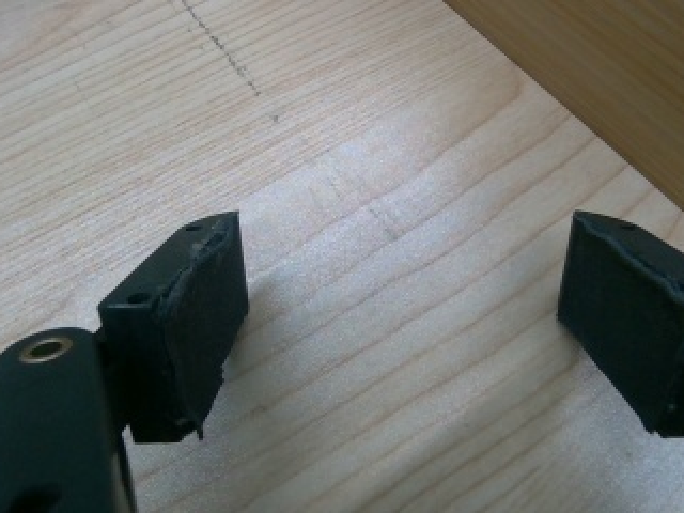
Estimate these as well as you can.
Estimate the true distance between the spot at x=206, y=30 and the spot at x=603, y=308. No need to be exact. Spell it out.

Five inches

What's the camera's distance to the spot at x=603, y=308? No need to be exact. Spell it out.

Three inches

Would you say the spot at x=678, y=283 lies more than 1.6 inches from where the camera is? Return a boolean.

True

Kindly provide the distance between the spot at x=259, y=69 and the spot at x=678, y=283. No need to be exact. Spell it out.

Five inches

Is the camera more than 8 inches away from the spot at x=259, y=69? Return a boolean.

False

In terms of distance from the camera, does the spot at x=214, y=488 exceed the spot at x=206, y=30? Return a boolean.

False

